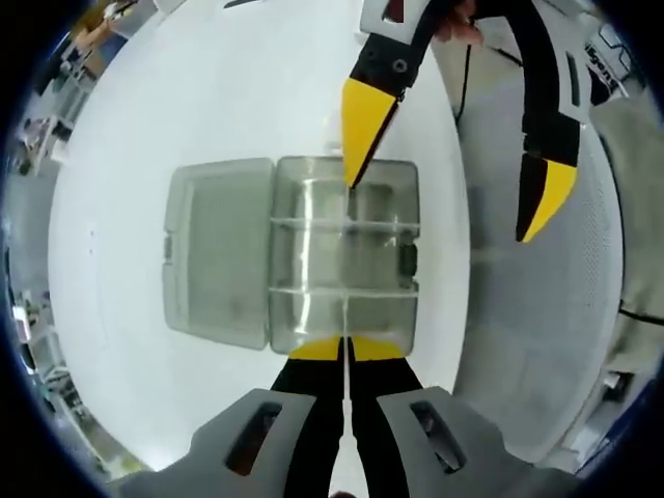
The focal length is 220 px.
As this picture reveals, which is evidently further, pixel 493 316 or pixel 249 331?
pixel 493 316

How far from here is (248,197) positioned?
0.629 feet

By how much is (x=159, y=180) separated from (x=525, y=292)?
477mm

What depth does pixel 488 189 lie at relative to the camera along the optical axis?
0.217 meters

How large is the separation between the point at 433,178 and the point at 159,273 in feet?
1.131

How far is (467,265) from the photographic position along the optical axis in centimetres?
21.2

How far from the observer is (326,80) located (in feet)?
0.735

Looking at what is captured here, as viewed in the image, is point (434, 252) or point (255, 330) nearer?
point (255, 330)

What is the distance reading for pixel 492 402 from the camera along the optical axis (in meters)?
0.161

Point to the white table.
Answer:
(123, 135)

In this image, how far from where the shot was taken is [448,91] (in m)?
0.234

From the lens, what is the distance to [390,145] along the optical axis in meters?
0.219

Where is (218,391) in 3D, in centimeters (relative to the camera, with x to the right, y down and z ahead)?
(-15.4, 18.8, 19.4)

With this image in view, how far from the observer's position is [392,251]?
210 mm

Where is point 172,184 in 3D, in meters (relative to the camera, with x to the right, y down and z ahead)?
(-0.174, -0.058, 0.171)

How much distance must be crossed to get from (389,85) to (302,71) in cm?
23.2

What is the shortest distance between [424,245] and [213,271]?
0.699ft
